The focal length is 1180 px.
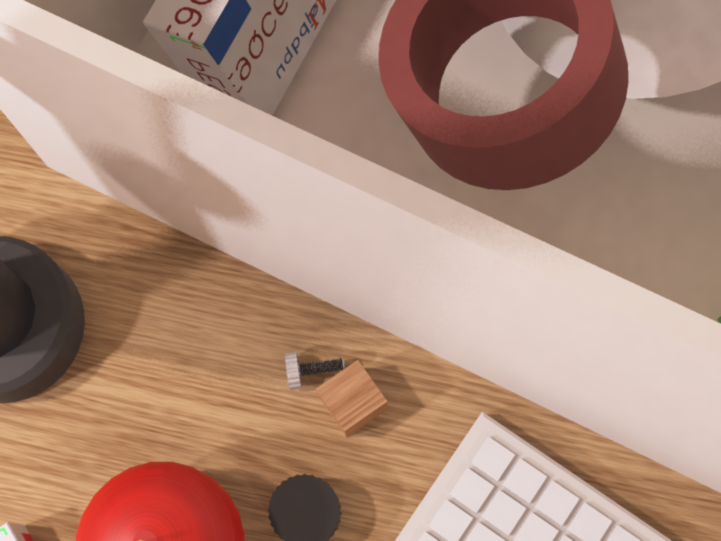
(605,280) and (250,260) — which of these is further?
(250,260)

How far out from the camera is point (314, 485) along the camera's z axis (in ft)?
1.910

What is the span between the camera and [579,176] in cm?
64.3

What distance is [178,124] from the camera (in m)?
0.450

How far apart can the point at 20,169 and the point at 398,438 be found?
257 millimetres

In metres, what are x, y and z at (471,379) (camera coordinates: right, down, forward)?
(0.058, 0.057, 0.619)

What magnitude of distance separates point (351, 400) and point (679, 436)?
160 mm

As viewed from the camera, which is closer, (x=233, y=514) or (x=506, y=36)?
(x=233, y=514)

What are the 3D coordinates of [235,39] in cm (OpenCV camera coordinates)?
(-6.2, -11.5, 58.8)

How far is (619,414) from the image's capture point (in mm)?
546

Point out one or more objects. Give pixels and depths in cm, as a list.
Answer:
- cap (305, 509): 57.9 cm
- bolt (310, 369): 61.1 cm
- block (351, 398): 59.2 cm

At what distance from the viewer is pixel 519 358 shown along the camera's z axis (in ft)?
1.765

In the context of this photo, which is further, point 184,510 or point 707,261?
point 707,261

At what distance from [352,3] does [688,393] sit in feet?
1.059

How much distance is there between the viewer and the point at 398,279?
0.509 metres

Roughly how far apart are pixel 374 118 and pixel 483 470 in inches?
7.98

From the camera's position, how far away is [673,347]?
411 mm

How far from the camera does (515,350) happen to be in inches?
20.77
